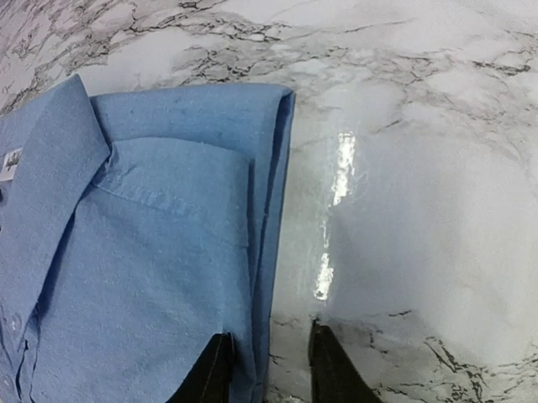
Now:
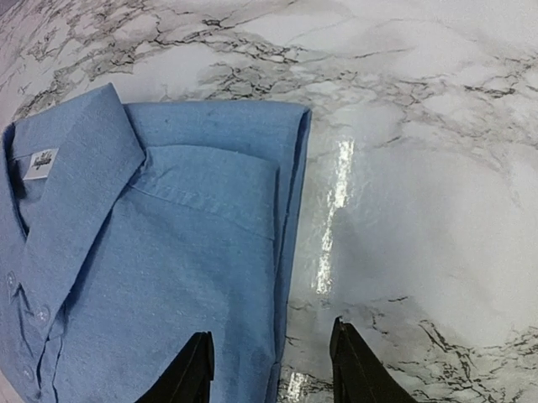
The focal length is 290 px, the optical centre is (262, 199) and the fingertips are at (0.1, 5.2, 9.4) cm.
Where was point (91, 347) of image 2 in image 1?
[61, 360]
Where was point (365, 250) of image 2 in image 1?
[360, 256]
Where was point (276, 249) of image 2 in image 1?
[253, 257]
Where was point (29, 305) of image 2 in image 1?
[4, 313]
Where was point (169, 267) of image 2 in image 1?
[134, 277]
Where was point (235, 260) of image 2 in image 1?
[206, 269]
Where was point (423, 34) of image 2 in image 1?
[423, 4]
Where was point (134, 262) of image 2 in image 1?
[98, 270]
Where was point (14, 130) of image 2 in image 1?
out of view
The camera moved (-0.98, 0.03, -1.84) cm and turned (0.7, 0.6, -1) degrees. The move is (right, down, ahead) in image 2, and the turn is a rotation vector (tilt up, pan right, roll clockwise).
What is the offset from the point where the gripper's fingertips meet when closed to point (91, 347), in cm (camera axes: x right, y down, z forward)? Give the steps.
Match in image 1: (61, 360)
Lens distortion: too large to triangulate
Depth by eye: about 12.5 cm
Right of the camera: about -9.3 cm
Down from the camera: about 8.1 cm
From the fingertips = (right, down, depth) - fingertips = (-9.3, 8.1, 12.5) - (0.1, 5.2, 9.4) = (-9.4, 2.9, 3.1) cm
Between the fingers? no
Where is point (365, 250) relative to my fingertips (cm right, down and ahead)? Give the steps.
Match in image 1: (360, 256)
Lens distortion: small
With the camera's turn undone = (360, 256) rotated by (-0.7, -0.6, 1) degrees = (356, 261)
Disparity in y = 261 - 250 = 11 px
Pixels from centre = 261 - 199 = 62 px
Depth = (focal length * move down - pixels from centre * move ahead) / disparity = (290 * 0.03 - 62 * (-1.84)) / 11 = (8.7 - (-114.08)) / 11 = 122.78 / 11 = 11.2 cm
Right of the camera: about 4.2 cm
Down from the camera: about 2.1 cm
From the fingertips = (right, down, depth) - fingertips = (4.2, 2.1, 11.2) - (0.1, 5.2, 9.4) = (4.1, -3.1, 1.8) cm
Between the fingers? no
